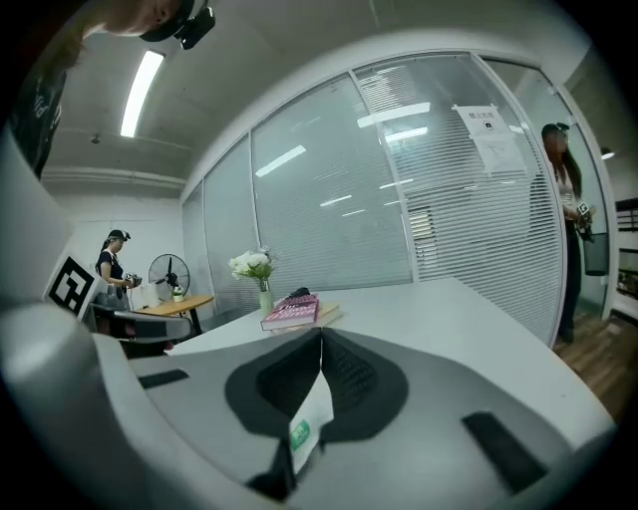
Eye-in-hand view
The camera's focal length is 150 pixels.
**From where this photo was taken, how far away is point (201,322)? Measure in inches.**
~83.4 in.

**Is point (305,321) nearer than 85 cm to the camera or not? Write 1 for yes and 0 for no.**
1

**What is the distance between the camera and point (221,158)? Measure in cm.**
~150.2 cm.

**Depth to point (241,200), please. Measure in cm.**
~132.0 cm.

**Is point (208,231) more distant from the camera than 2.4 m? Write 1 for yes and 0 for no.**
0

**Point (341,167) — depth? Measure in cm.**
~87.5 cm.

